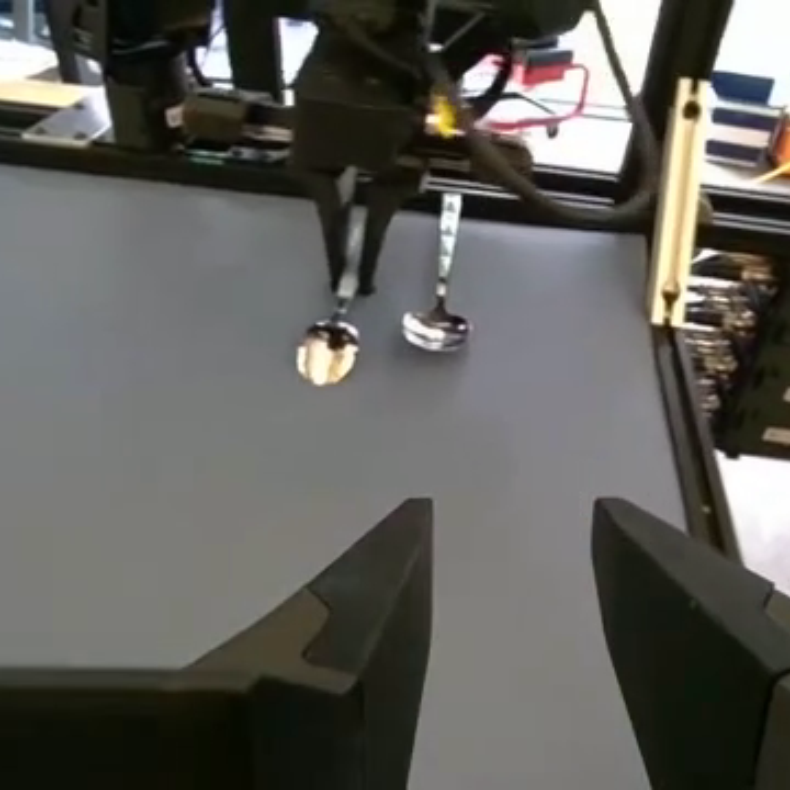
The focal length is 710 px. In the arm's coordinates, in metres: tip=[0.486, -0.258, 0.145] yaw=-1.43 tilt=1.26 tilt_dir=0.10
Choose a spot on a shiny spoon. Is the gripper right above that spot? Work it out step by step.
Shiny spoon: at (435, 330)
Going straight down, the gripper lands: below the picture
Error right in the picture ≈ -0.001 m
Error up in the picture ≈ 0.243 m
Picture right, in the arm's axes = (cos(yaw), sin(yaw)) = (cos(-1.43), sin(-1.43)) = (0.140, -0.990)
Picture up, in the arm's axes = (-sin(yaw), cos(yaw)) = (0.990, 0.140)
Move = error right · picture right + error up · picture up = -0.001 · (0.140, -0.990) + 0.243 · (0.990, 0.140) = (0.240, 0.035) m
Target = tip + move = (0.486, -0.258) + (0.240, 0.035) = (0.726, -0.223) m
Distance to move = √(0.240² + 0.035²) = 0.243 m
Lined up (within 0.02 m)? 0.243 ≥ 0.02, so no
